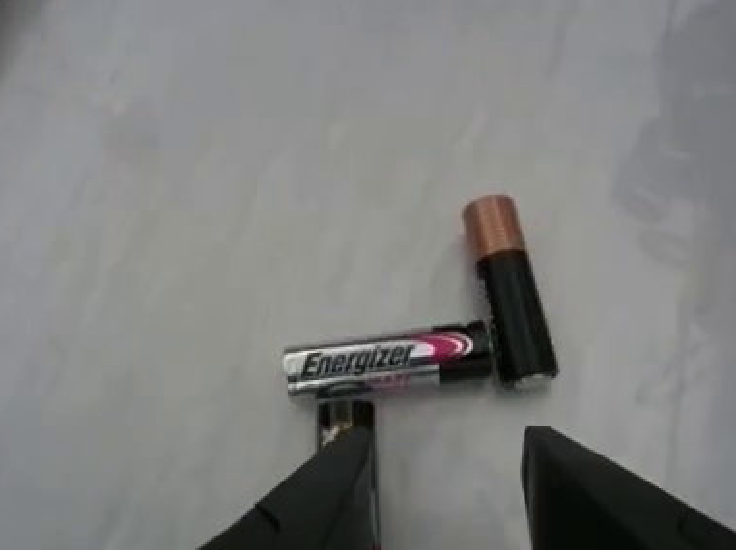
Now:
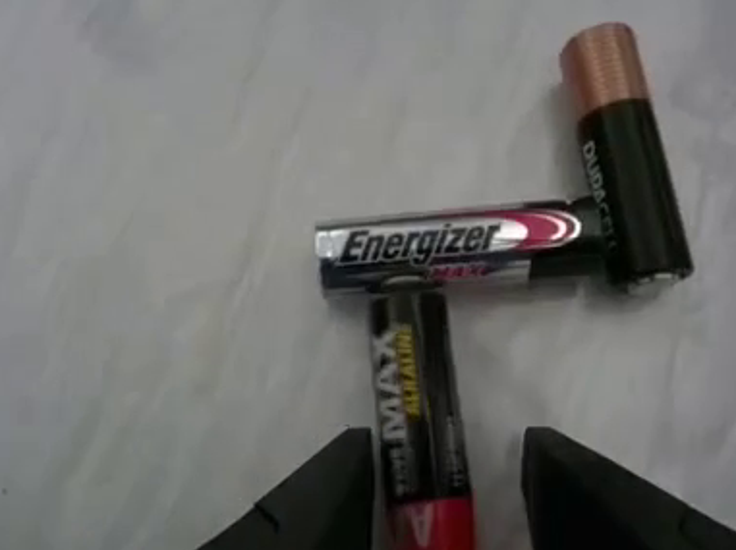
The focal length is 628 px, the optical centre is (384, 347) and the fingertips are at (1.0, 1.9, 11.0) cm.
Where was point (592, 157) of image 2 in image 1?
[483, 291]
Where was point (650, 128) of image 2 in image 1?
[525, 269]
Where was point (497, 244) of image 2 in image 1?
[413, 359]
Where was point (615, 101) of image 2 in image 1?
[499, 250]
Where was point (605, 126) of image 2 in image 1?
[492, 269]
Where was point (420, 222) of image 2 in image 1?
[358, 345]
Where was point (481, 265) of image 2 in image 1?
[403, 374]
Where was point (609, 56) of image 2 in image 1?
[495, 219]
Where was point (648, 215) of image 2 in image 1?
[524, 332]
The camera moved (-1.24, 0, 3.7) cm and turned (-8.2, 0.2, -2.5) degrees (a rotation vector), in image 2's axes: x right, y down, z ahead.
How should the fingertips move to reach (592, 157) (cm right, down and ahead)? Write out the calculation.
Match in image 1: (483, 291)
Lens distortion: small
Without the rotation = (483, 291) rotated by (8.2, -0.2, 2.5) degrees = (487, 203)
Parallax in x = 487 - 592 = -105 px
Pixels from centre = 487 - 384 = 103 px
Depth = (focal length × move right - pixels from centre × move ahead) / parallax = (628 × (-1.24) - 103 × 3.7) / (-105) = (-778.72 - 381.1) / (-105) = -1159.82 / (-105) = 11.0 cm
Right of the camera = (x - centre x) × depth / focal length = (592 - 384) × 11.0 / 628 = 3.6 cm
Down from the camera = (y - centre y) × depth / focal length = (157 - 347) × 11.0 / 628 = -3.3 cm
From the fingertips = (right, down, depth) - fingertips = (3.6, -3.3, 11.0) - (1.0, 1.9, 11.0) = (2.6, -5.2, 0.0) cm
Between the fingers? no
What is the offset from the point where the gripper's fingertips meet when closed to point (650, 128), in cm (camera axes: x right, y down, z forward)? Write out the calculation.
Match in image 1: (525, 269)
Lens distortion: small
Without the rotation = (525, 269) rotated by (8.2, -0.2, 2.5) degrees = (532, 182)
Parallax in x = 532 - 650 = -118 px
Pixels from centre = 532 - 384 = 148 px
Depth = (focal length × move right - pixels from centre × move ahead) / parallax = (628 × (-1.24) - 148 × 3.7) / (-118) = (-778.72 - 547.6) / (-118) = -1326.32 / (-118) = 11.2 cm
Right of the camera = (x - centre x) × depth / focal length = (650 - 384) × 11.2 / 628 = 4.7 cm
Down from the camera = (y - centre y) × depth / focal length = (128 - 347) × 11.2 / 628 = -3.9 cm
From the fingertips = (right, down, depth) - fingertips = (4.7, -3.9, 11.2) - (1.0, 1.9, 11.0) = (3.7, -5.8, 0.2) cm
Between the fingers? no
